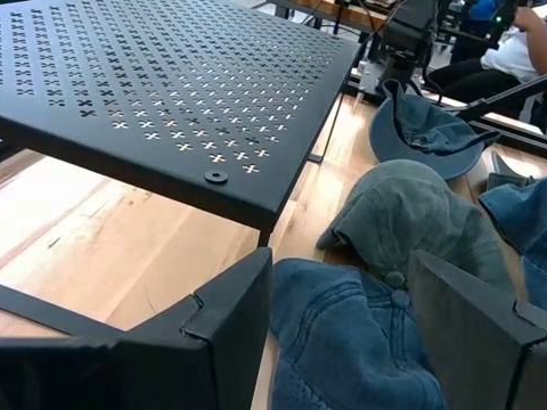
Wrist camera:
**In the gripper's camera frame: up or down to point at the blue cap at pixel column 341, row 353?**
down

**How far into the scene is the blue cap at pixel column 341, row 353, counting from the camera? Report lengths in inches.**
8.9in

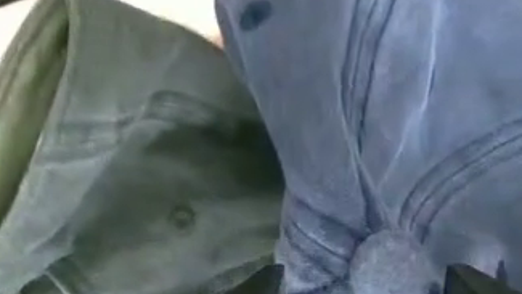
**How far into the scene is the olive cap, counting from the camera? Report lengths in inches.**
6.5in

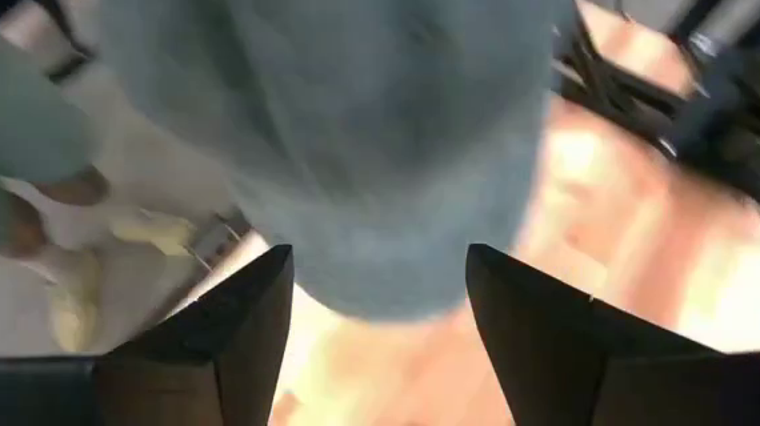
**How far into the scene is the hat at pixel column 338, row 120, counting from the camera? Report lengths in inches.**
4.1in

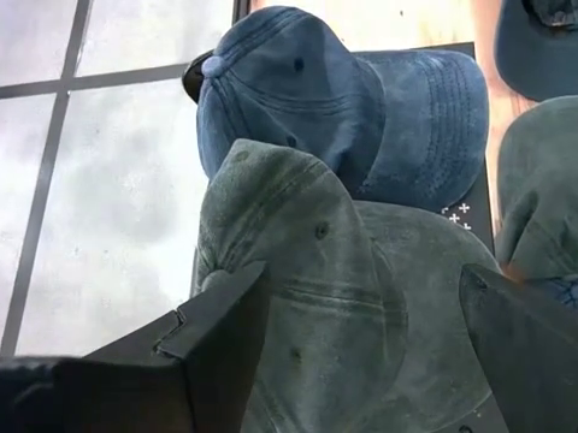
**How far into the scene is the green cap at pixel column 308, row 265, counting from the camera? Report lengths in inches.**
7.9in

